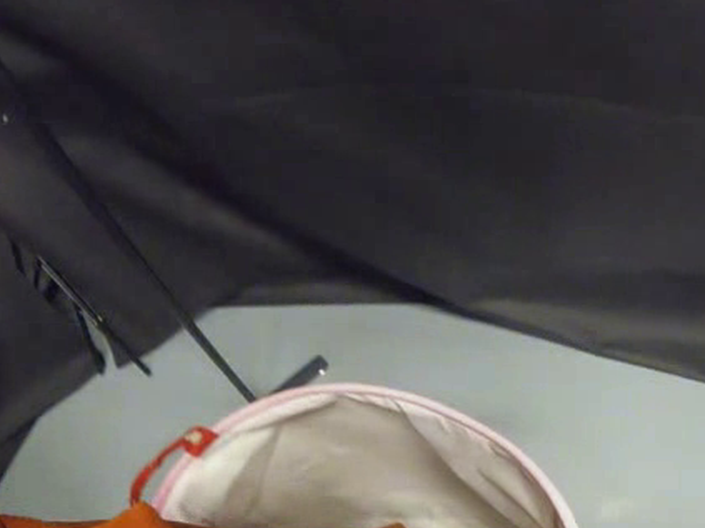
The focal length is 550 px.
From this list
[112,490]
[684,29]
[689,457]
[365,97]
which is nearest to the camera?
[684,29]

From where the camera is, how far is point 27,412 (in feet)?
3.937

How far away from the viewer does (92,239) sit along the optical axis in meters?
0.961

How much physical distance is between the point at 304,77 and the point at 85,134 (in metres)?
0.386

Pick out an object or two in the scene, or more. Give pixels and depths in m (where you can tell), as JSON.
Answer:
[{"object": "thin dark pole", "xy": [185, 320], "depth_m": 1.159}, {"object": "laundry hamper", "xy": [355, 462]}]

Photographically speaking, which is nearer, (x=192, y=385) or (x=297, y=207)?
(x=297, y=207)

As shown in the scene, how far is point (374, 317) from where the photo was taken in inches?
48.41

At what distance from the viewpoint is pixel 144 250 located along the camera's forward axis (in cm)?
98.6

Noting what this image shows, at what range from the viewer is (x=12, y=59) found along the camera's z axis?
2.169 feet

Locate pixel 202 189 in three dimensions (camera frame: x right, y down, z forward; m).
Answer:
(-0.256, -0.156, 0.896)

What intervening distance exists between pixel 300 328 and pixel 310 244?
351mm

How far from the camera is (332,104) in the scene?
70.0 centimetres

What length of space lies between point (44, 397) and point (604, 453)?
1.376 meters

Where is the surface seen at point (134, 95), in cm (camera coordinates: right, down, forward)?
(-32.3, -30.4, 72.5)

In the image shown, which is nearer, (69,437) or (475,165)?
(475,165)

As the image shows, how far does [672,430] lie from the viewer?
3.058ft

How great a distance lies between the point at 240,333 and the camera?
50.59 inches

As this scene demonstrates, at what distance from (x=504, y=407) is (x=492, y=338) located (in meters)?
0.179
